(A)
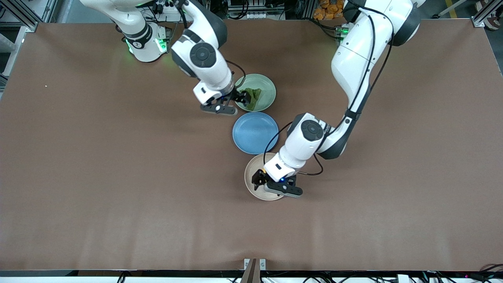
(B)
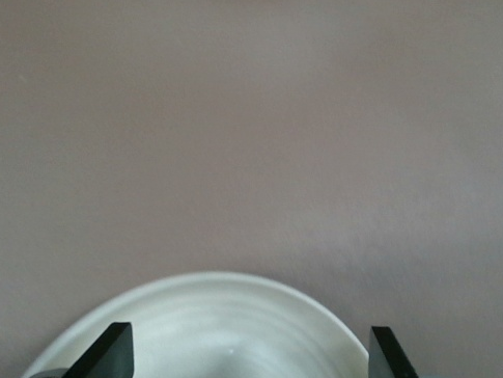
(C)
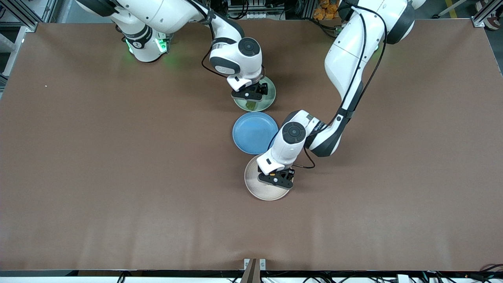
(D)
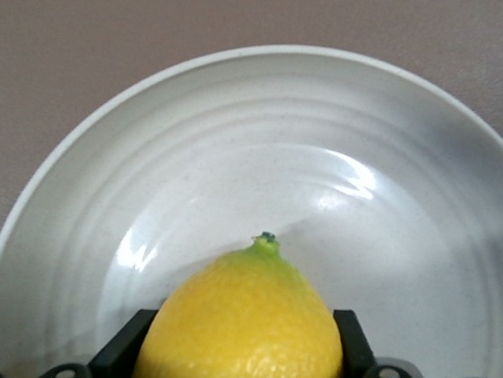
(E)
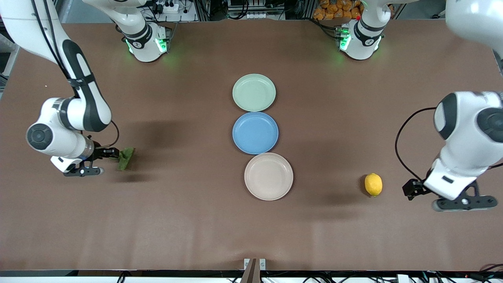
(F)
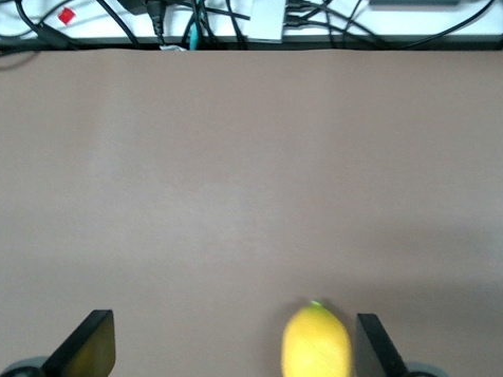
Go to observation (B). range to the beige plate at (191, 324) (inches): 8.2
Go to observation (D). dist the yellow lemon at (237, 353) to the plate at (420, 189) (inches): 3.5
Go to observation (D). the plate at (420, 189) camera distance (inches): 6.2
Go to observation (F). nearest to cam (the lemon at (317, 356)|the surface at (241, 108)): lemon at (317, 356)
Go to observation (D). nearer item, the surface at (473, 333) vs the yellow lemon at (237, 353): yellow lemon at (237, 353)
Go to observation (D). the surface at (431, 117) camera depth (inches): 6.0
